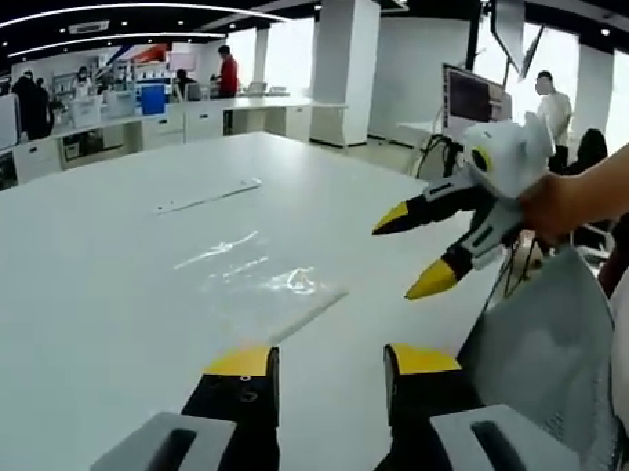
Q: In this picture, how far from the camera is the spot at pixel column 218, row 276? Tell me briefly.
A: Estimated at 41.0 cm.
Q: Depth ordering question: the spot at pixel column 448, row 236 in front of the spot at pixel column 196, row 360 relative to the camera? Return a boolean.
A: False
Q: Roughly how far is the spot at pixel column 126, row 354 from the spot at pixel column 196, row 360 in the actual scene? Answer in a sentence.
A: That's roughly 8.8 cm.
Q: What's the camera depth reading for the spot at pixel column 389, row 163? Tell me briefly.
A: Close to 386.2 cm.
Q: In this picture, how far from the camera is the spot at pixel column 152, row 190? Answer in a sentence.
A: The depth is 65.8 cm.
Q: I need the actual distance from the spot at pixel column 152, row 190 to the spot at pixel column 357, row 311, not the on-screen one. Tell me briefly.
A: roughly 59.1 cm
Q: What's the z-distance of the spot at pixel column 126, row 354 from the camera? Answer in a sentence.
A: I'd estimate 26.2 cm.
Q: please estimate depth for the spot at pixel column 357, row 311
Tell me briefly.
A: Depth: 37.0 cm.
